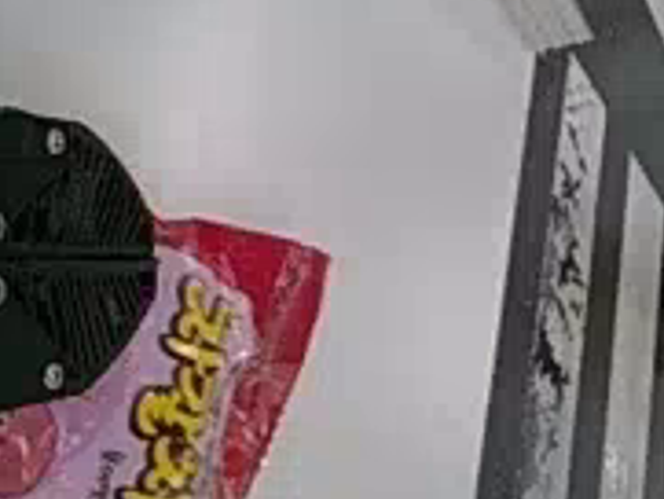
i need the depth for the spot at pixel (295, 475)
36.9 centimeters or so.
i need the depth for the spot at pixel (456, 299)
49.9 centimeters or so.
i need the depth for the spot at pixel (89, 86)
29.0 centimeters or so.
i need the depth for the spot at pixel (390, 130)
44.7 centimeters or so.
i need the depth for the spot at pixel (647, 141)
348.6 centimeters or so.
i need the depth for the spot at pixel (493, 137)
55.2 centimeters or so.
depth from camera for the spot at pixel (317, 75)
I'd estimate 39.6 centimeters.
